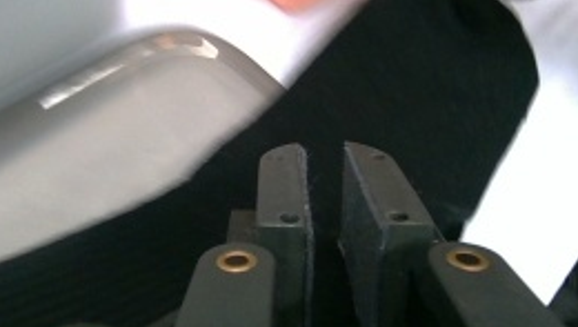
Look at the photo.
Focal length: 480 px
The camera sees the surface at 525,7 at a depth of 0.247 meters.
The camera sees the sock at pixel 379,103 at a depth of 0.191 meters.
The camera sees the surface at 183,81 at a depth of 0.188 meters.
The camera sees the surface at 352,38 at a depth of 0.206 meters.
